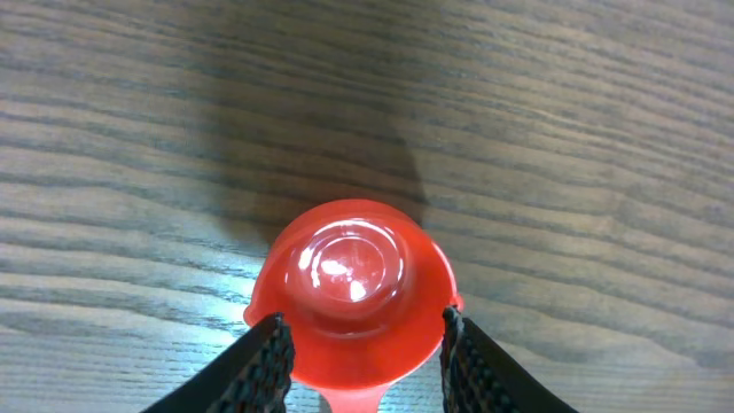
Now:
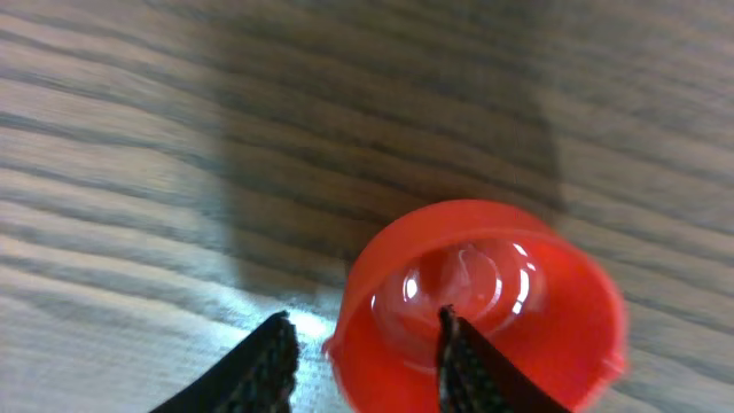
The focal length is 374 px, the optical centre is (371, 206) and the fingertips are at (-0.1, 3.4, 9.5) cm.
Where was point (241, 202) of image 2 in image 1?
[178, 221]
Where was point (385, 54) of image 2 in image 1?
[277, 103]
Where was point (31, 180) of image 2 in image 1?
[2, 221]
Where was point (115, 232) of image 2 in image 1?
[76, 255]
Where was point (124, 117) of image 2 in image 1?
[79, 165]
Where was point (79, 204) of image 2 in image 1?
[45, 236]
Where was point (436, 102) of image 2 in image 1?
[319, 133]
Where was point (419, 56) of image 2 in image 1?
[302, 103]
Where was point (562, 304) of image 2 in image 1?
[424, 274]
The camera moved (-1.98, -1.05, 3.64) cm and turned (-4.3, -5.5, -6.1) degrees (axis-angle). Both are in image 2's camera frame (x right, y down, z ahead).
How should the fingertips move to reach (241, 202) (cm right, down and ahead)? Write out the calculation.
Match in image 1: (178, 221)
Lens distortion: small
Without the rotation = (178, 221) rotated by (4.3, 5.5, 6.1) degrees = (222, 175)
Disparity in y = 175 - 202 = -27 px
Pixels from centre = 175 - 206 = -31 px
Depth = (focal length · move down - pixels from centre · move ahead) / disparity = (374 · (-1.05) - (-31) · 3.64) / (-27) = (-392.7 - (-112.84)) / (-27) = -279.86 / (-27) = 10.4 cm
Right of the camera = (x - centre x) · depth / focal length = (241 - 371) · 10.4 / 374 = -3.6 cm
Down from the camera = (y - centre y) · depth / focal length = (202 - 206) · 10.4 / 374 = -0.1 cm
From the fingertips = (right, down, depth) - fingertips = (-3.6, -0.1, 10.4) - (-0.1, 3.4, 9.5) = (-3.5, -3.5, 0.9) cm
Would closing now pinch that exact spot? no
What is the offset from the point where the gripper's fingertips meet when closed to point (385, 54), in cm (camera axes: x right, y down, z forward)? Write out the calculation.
Match in image 1: (277, 103)
Lens distortion: small
Without the rotation = (277, 103) rotated by (4.3, 5.5, 6.1) degrees = (325, 67)
Disparity in x = 325 - 385 = -60 px
Pixels from centre = 325 - 371 = -46 px
Depth = (focal length · move right - pixels from centre · move ahead) / disparity = (374 · (-1.98) - (-46) · 3.64) / (-60) = (-740.52 - (-167.44)) / (-60) = -573.08 / (-60) = 9.6 cm
Right of the camera = (x - centre x) · depth / focal length = (385 - 371) · 9.6 / 374 = 0.4 cm
Down from the camera = (y - centre y) · depth / focal length = (54 - 206) · 9.6 / 374 = -3.9 cm
From the fingertips = (right, down, depth) - fingertips = (0.4, -3.9, 9.6) - (-0.1, 3.4, 9.5) = (0.5, -7.3, 0.1) cm
Would closing now pinch that exact spot? no
